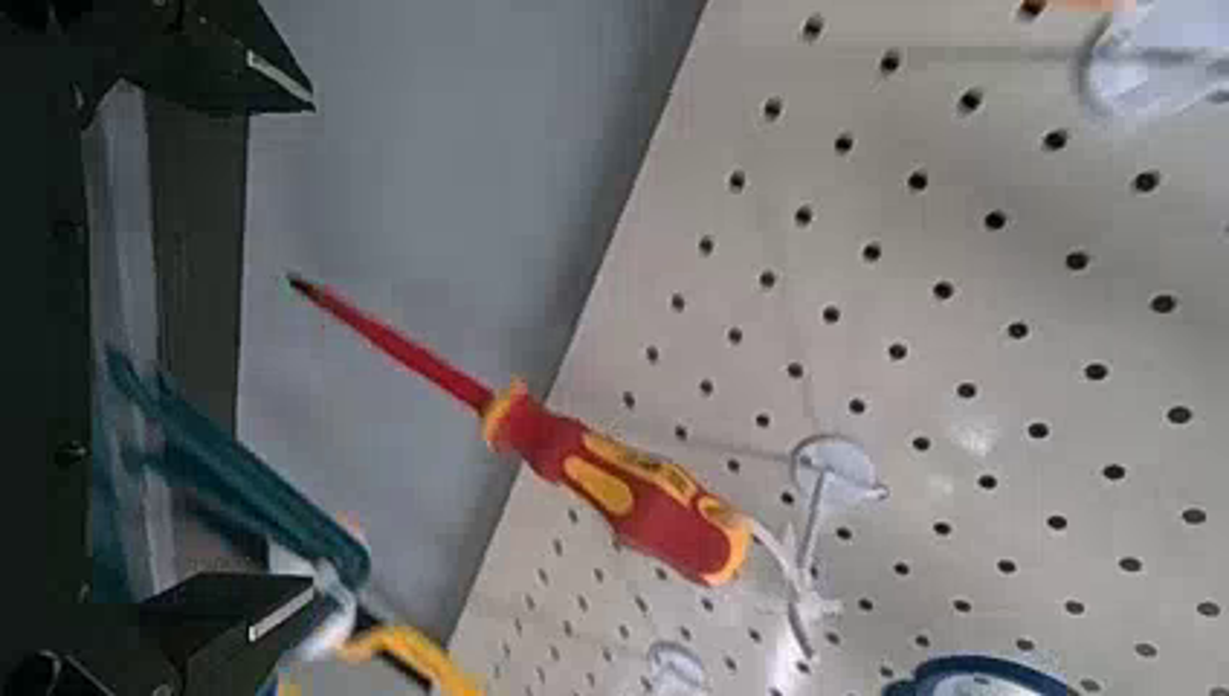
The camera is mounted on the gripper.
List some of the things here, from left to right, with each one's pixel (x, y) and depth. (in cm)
1. yellow handled tool: [407, 645]; 32.3 cm
2. red and yellow screwdriver: [656, 508]; 20.2 cm
3. white plastic hook: [833, 474]; 27.4 cm
4. white pegboard: [902, 230]; 23.0 cm

